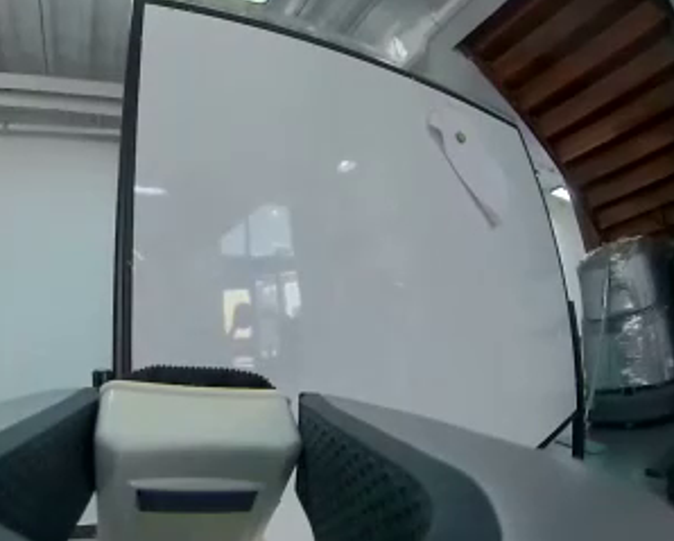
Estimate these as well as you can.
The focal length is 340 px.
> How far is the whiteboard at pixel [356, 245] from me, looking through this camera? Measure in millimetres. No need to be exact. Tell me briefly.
The depth of the whiteboard at pixel [356, 245] is 541 mm.
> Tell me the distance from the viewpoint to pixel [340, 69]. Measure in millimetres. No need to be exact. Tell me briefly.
Along the camera's viewing axis, pixel [340, 69] is 635 mm out.
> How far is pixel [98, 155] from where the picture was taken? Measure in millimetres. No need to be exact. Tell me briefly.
In camera coordinates, pixel [98, 155] has a depth of 1874 mm.
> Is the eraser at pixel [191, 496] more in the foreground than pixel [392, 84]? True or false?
True
